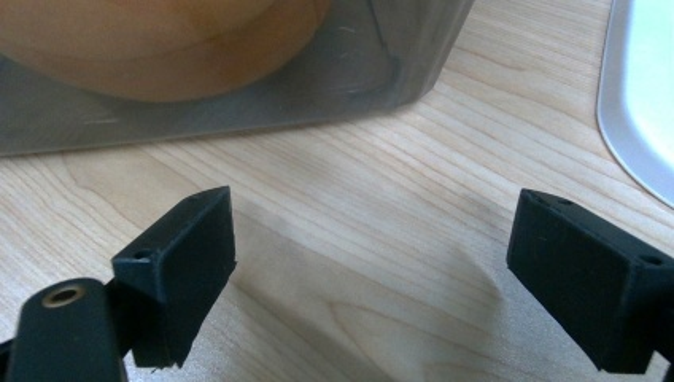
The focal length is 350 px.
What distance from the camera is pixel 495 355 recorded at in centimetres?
9.5

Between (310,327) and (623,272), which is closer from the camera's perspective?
(623,272)

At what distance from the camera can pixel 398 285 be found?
105 millimetres

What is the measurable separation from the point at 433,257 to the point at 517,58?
0.10m

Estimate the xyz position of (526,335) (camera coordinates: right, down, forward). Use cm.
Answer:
(5.4, 4.1, 9.8)

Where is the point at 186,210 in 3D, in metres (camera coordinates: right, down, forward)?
(-0.033, 0.004, 0.076)

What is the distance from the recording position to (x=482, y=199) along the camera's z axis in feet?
0.39

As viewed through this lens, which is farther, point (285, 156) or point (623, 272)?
point (285, 156)

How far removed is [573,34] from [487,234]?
4.69 inches

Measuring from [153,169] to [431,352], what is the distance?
11.0cm

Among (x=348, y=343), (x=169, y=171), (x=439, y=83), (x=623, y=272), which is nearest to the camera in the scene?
(x=623, y=272)

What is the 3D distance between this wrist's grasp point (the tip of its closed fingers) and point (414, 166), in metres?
0.03

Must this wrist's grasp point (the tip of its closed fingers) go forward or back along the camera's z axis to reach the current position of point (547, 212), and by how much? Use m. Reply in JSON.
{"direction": "back", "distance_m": 0.037}

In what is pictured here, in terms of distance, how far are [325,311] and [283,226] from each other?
0.099 ft

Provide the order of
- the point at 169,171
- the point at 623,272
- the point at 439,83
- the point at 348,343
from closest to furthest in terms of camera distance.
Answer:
1. the point at 623,272
2. the point at 348,343
3. the point at 169,171
4. the point at 439,83

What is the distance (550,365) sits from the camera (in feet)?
0.31

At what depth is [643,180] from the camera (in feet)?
0.40

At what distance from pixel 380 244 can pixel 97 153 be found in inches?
4.29

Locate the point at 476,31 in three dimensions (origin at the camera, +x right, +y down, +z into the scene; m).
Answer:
(0.066, -0.076, 0.163)

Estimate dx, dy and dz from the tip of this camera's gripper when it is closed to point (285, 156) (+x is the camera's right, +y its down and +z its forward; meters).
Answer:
(-0.028, -0.019, 0.015)

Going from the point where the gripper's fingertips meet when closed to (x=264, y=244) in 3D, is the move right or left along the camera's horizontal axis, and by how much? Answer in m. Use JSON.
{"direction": "left", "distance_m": 0.032}

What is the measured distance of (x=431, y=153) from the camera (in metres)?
0.13

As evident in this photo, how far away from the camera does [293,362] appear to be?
95 millimetres

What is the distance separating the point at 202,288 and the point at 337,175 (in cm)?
6.3

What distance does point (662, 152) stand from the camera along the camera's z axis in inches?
4.55

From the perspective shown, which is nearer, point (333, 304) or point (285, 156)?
point (333, 304)

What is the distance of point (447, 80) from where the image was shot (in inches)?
5.78
